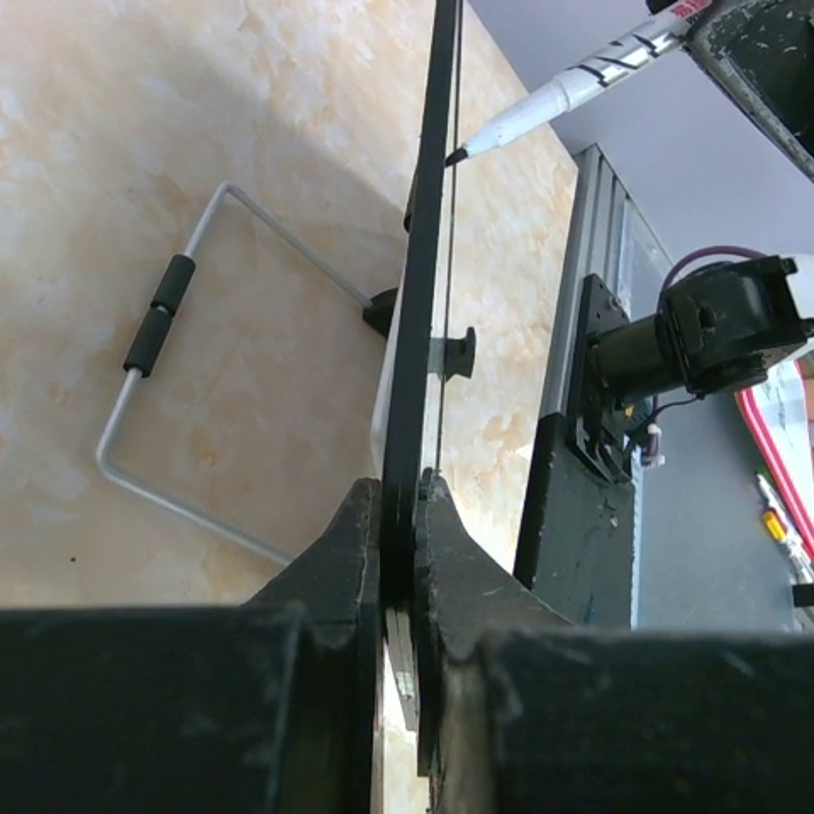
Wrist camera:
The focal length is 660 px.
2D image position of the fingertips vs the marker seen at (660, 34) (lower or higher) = lower
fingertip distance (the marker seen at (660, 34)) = 135mm
